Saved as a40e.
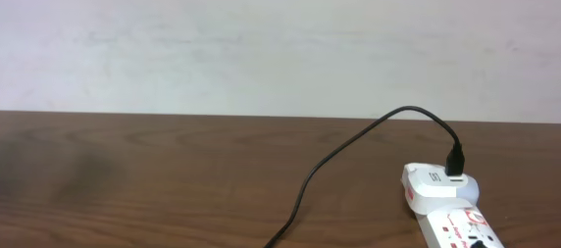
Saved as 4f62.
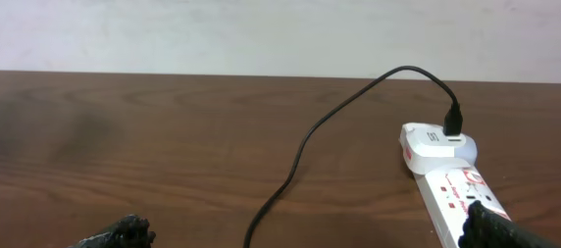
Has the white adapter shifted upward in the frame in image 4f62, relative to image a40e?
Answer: yes
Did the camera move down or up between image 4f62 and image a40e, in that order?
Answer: up
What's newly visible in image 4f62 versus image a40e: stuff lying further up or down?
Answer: down
